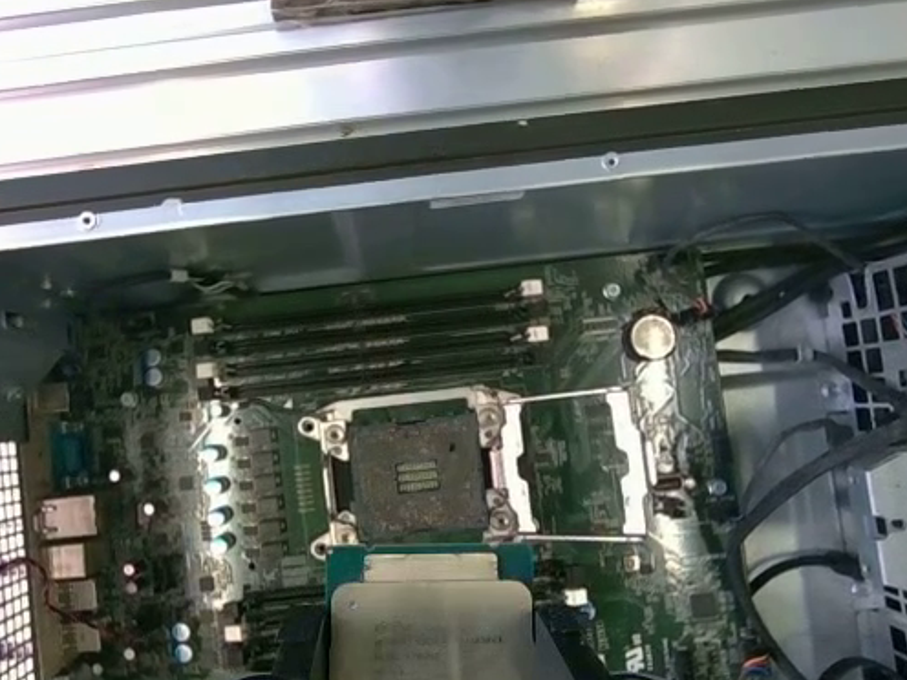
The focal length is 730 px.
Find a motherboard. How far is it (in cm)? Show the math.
Location: (236, 435)
Edges: (35, 519), (728, 482)
Span in the image = sqrt((728 - 35)**2 + (519 - 482)**2) = 694 px
Physical span ~ 30.3 cm
Depth = focal length * physical span / span in the image = 730 * 30.3 / 694 = 31.9 cm
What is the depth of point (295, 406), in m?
0.333
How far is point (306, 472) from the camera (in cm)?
33.0
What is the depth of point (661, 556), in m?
0.325
